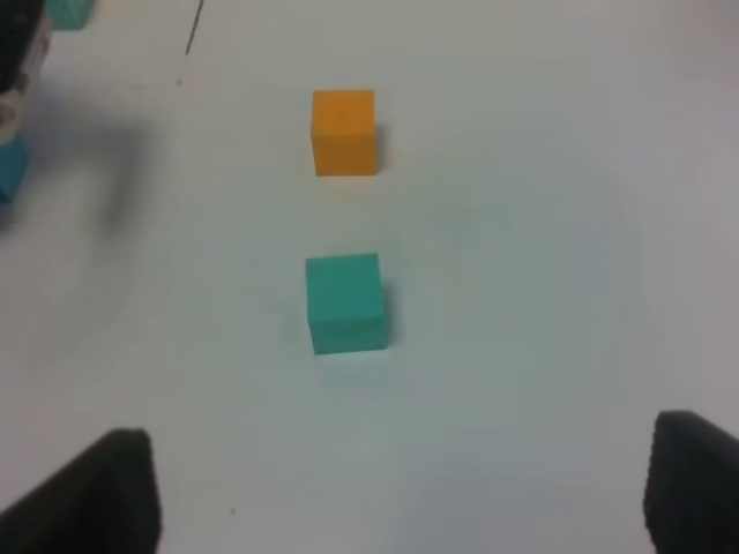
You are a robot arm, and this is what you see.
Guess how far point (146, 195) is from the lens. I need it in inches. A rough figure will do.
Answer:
18
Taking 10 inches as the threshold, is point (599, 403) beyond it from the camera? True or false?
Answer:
True
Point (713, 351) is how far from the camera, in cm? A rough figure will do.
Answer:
40
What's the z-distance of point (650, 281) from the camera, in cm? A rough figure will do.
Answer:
43
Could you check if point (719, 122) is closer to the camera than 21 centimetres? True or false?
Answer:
False
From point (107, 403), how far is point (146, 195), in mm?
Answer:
149
